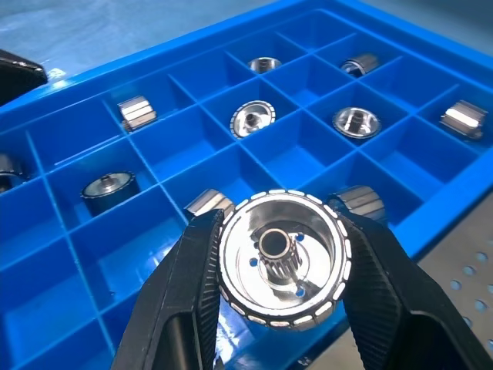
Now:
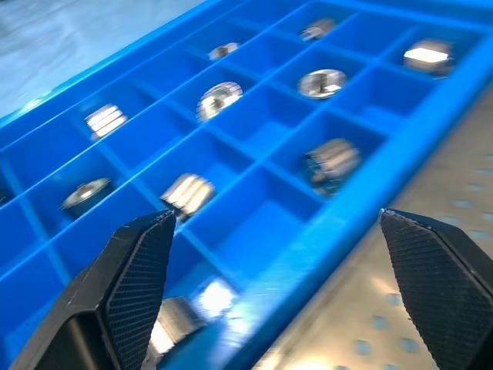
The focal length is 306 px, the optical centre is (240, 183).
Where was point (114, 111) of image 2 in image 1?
[145, 106]
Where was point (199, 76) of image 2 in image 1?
[238, 88]
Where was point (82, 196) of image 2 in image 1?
[107, 189]
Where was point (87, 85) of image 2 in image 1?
[127, 74]
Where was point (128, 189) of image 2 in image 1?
[155, 192]
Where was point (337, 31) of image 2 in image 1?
[380, 71]
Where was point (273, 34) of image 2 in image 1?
[317, 59]
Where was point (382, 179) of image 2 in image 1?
[409, 244]
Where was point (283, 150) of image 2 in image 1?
[311, 186]
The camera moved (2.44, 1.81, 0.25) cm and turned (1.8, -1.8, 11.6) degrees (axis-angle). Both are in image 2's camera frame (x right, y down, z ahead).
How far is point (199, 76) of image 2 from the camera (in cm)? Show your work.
Same point in image 1: (238, 88)
Lens distortion: small
Without the rotation = (238, 88) rotated by (-1.8, 1.8, -11.6) degrees = (230, 100)
Shift in x = 230 - 199 = 31 px
Pixels from centre = 230 - 240 = -10 px
Depth = (focal length * move right - pixels from centre * move ahead) / shift = (306 * 2.44 - (-10) * 0.25) / 31 = (746.64 - (-2.5)) / 31 = 749.14 / 31 = 24.2 cm
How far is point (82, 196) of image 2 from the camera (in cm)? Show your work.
Same point in image 1: (107, 189)
Lens distortion: small
Without the rotation = (107, 189) rotated by (-1.8, 1.8, -11.6) degrees = (123, 224)
Shift in x = 123 - 82 = 41 px
Pixels from centre = 123 - 240 = -117 px
Depth = (focal length * move right - pixels from centre * move ahead) / shift = (306 * 2.44 - (-117) * 0.25) / 41 = (746.64 - (-29.25)) / 41 = 775.89 / 41 = 18.9 cm
